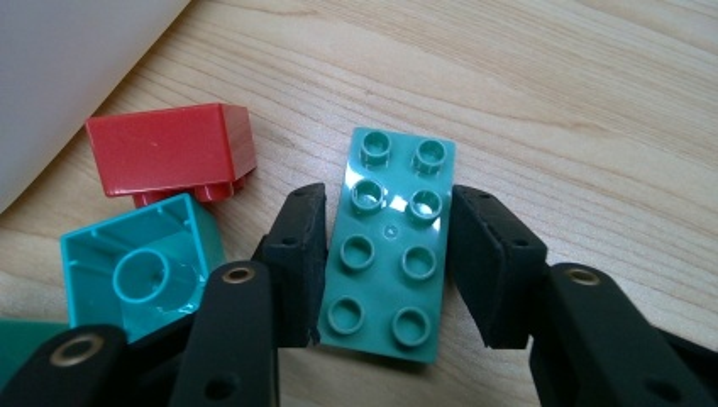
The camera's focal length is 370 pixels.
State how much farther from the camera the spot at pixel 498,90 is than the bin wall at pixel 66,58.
roughly 3.1 centimeters
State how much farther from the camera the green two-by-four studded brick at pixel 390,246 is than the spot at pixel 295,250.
roughly 2.1 centimeters
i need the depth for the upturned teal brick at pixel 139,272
roughly 9.0 centimeters
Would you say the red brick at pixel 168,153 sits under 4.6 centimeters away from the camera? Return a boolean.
false
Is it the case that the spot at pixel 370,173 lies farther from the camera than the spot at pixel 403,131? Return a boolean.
false
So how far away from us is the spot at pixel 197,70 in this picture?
roughly 13.2 centimeters
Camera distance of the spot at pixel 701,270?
roughly 10.9 centimeters
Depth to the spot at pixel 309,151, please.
roughly 12.1 centimeters
